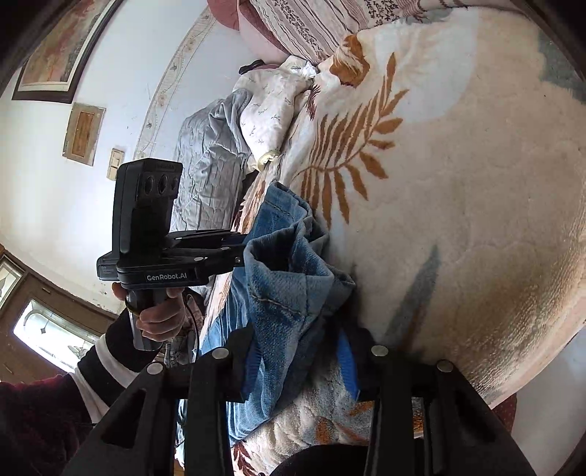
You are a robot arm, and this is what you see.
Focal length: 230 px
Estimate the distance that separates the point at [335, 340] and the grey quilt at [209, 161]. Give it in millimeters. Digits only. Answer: 561
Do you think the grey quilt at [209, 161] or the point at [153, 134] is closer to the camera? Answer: grey quilt at [209, 161]
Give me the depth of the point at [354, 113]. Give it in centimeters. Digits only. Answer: 15.8
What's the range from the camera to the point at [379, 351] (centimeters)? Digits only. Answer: 7.6
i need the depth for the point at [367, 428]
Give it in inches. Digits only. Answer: 3.3
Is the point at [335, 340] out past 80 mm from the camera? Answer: Yes.
